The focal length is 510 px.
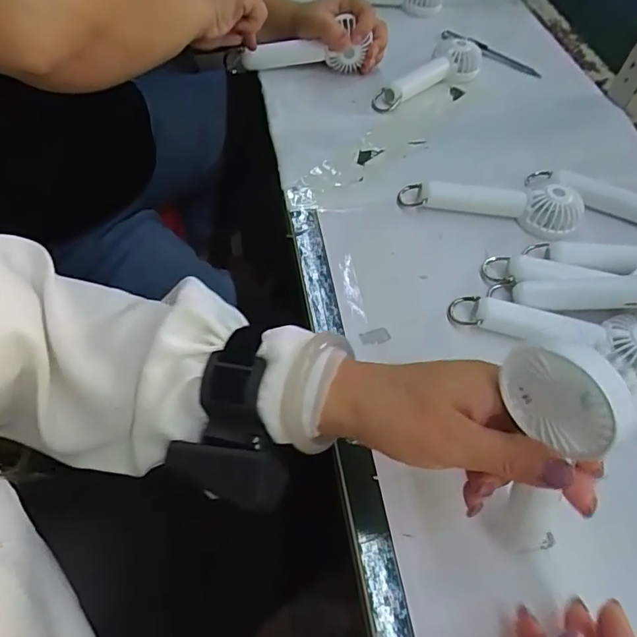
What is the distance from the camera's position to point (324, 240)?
0.450 m

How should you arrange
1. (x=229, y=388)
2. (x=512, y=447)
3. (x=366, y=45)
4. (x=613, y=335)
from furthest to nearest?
(x=366, y=45) > (x=613, y=335) > (x=229, y=388) > (x=512, y=447)

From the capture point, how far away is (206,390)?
11.32 inches

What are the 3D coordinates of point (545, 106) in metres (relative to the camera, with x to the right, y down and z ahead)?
(0.262, -0.245, 0.591)

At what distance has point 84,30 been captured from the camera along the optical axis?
12.61 inches

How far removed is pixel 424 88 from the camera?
1.926ft

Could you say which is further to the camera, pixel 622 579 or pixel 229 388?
pixel 622 579

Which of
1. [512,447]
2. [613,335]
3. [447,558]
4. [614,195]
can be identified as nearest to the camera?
[512,447]

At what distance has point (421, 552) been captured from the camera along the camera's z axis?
12.29 inches

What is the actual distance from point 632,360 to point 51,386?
0.391 meters

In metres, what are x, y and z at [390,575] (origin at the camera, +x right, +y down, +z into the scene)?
(0.043, 0.152, 0.303)

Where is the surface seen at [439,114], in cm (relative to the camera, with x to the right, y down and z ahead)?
(13.4, -22.6, 56.7)

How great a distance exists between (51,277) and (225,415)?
0.449 ft

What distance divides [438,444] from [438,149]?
0.360m

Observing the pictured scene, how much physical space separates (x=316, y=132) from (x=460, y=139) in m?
0.151

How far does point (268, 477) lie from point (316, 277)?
19.3 cm

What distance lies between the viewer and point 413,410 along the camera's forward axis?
0.840 ft

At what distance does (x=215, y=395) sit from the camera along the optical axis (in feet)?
0.936

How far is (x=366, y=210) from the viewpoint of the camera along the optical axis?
47.4cm

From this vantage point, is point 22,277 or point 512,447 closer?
point 512,447

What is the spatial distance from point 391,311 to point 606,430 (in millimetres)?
227

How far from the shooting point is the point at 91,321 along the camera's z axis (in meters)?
0.301

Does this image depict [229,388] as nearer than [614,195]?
Yes
